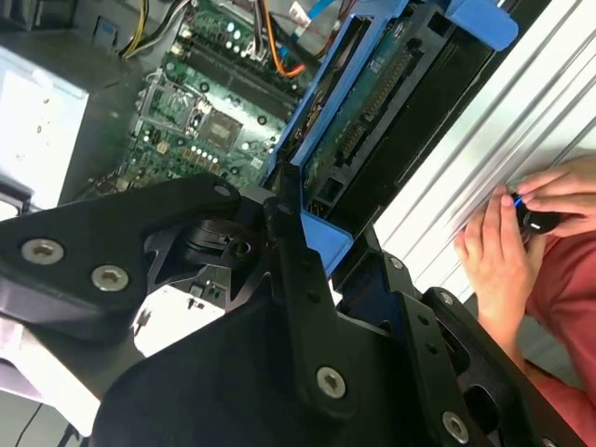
1. camera to pixel (569, 278) distance pls
(Unit: metres)
around 0.679 metres
2. camera to pixel (117, 94) distance pls
(Unit: metres)
around 0.352 metres
3. camera to pixel (459, 393) distance pls
(Unit: metres)
around 0.075 metres
4. camera to pixel (197, 232) distance pls
(Unit: metres)
around 0.099 metres
5. camera to pixel (262, 250) distance pls
(Unit: metres)
around 0.104 metres
